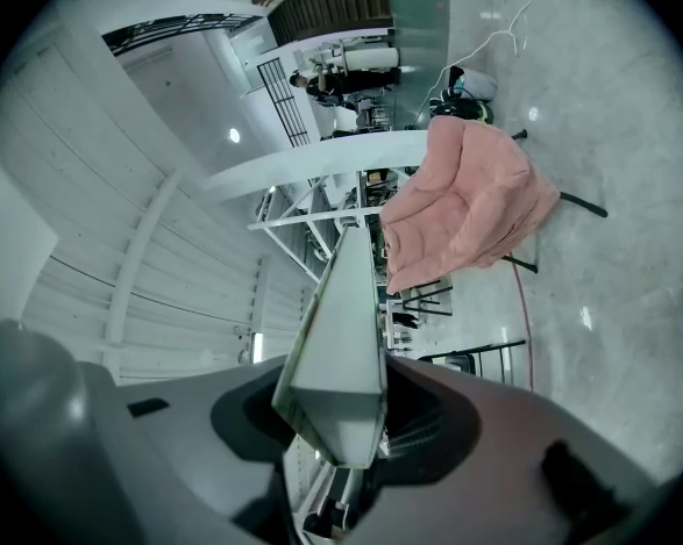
measured depth of the surface at <392, 255> ... 1.00 metres
camera range to the surface at <321, 256> ... 2.36 metres
the surface at <256, 232> vs the surface at <389, 187> farther ... the surface at <256, 232>
estimated depth of the surface at <293, 253> ... 2.02 metres
the surface at <424, 145> z-depth ... 1.16 metres
the surface at <299, 280> camera range ... 4.66 metres
estimated 3D distance, the surface at <392, 255> to the surface at <424, 145> ... 1.02 metres
